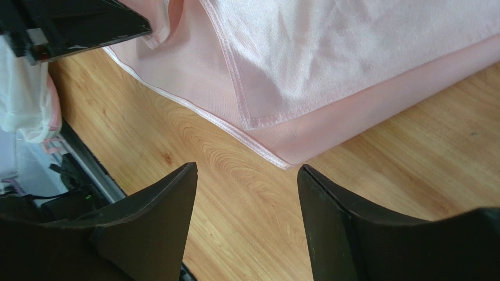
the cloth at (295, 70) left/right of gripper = Right.
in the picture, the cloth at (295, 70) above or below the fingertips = Above.
